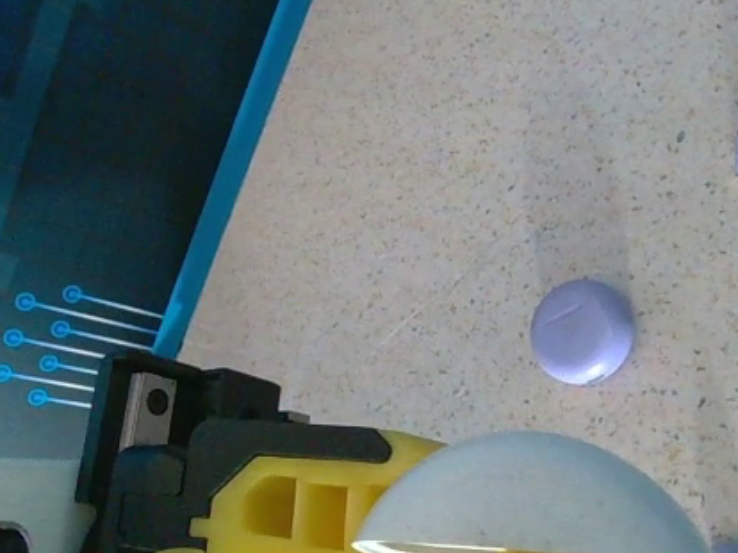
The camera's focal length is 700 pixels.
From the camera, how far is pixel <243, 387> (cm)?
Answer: Roughly 16.8 centimeters.
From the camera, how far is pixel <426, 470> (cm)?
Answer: Roughly 9.4 centimeters.
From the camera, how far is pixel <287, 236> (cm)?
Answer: Roughly 56.7 centimeters.
